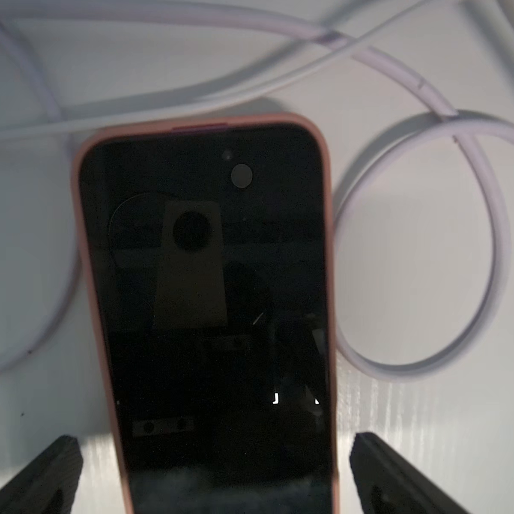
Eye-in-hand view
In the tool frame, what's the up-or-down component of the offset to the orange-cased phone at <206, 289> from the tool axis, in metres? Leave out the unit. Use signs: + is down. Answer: -0.045
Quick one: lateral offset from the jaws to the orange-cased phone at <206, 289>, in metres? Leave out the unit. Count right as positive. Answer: -0.004
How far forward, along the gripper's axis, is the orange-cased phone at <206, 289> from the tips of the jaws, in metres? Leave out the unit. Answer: 0.010
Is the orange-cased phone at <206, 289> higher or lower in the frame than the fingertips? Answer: higher
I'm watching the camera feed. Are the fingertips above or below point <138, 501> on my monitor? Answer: above
